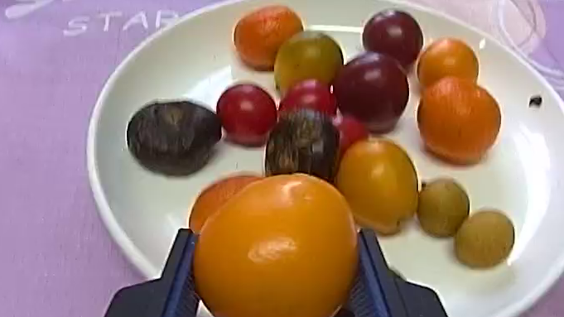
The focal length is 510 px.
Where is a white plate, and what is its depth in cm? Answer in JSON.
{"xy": [536, 177], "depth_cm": 24.6}
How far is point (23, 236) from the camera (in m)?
0.227
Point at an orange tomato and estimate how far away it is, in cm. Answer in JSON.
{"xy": [448, 58], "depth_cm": 28.3}
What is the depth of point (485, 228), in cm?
20.2
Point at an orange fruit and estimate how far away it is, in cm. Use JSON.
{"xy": [278, 252], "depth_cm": 9.8}
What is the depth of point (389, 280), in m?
0.095
